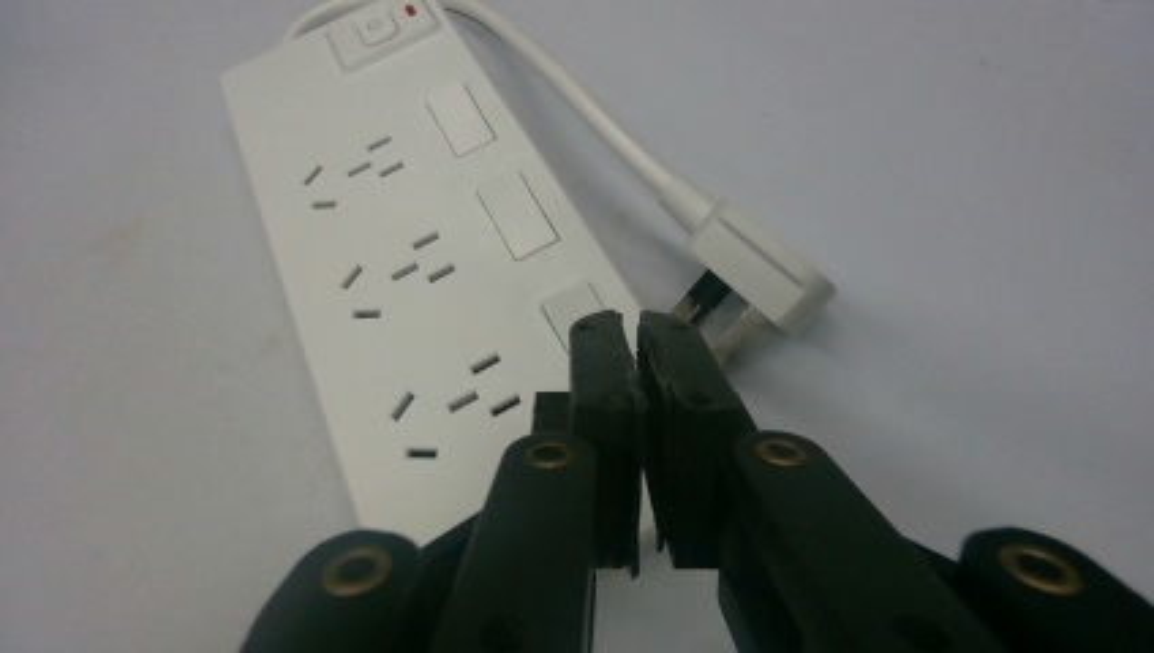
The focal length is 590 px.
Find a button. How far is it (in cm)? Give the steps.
Position in the image: (510, 205)
Edges: (495, 227), (538, 202)
Size in pixels = √((538 - 495)² + (227 - 202)²) = 50 px
Actual size ≈ 1.4 cm
Distance from the camera = focal length × actual size / size in pixels = 590 × 1.4 / 50 = 16.5 cm
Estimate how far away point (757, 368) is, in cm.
16.5
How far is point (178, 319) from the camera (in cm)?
20.2
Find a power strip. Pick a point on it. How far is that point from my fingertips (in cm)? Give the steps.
Where the fingertips would meet: pixel (622, 371), depth ≈ 11.2 cm
Power strip: pixel (442, 262), depth ≈ 16.6 cm
Forward = object depth - fingertip depth = 16.6 - 11.2 = 5.4 cm
Right of the fingertips ≈ -4.6 cm
Down from the fingertips ≈ -2.7 cm
Total distance = √(forward² + right² + down²) = √(5.4² + (-4.6)² + (-2.7)²) = 7.6 cm
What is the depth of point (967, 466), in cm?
14.6
